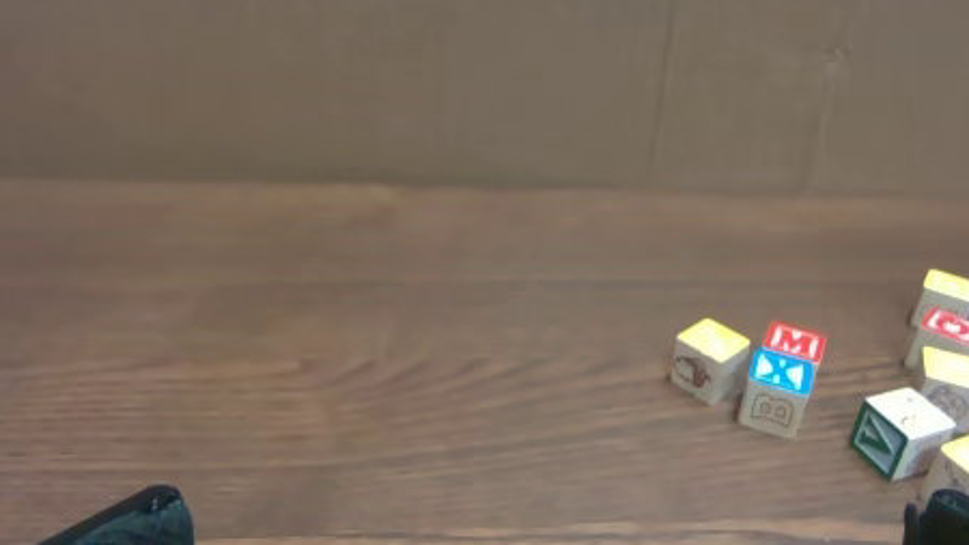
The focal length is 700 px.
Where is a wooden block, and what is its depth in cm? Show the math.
Location: (903, 427)
Endpoints: (864, 405), (932, 458)
Apparent size = sqrt((932 - 864)^2 + (458 - 405)^2) = 86 px
Actual size ≈ 3.9 cm
Distance = focal length * actual size / apparent size = 700 * 3.9 / 86 = 31.7 cm
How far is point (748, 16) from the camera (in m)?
0.559
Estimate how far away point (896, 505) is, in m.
0.320
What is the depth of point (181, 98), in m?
0.555
